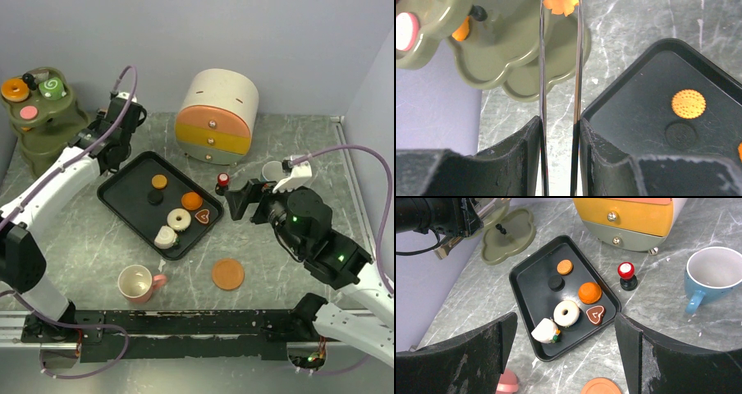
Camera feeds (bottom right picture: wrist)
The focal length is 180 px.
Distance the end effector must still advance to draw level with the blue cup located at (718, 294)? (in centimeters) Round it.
About 11 centimeters.
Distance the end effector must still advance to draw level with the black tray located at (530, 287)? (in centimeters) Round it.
About 30 centimeters.
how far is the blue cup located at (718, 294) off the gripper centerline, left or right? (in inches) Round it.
10 inches to the right.
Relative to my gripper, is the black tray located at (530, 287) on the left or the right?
Left.
